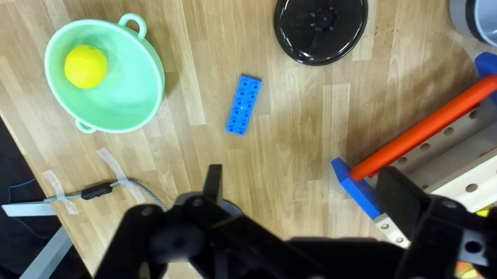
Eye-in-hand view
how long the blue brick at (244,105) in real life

The longest visible dimension of the blue brick at (244,105) is 0.098 meters.

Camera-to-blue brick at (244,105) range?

The range from the camera to the blue brick at (244,105) is 0.441 meters.

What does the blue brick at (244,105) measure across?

The blue brick at (244,105) is approximately 0.033 meters in width.

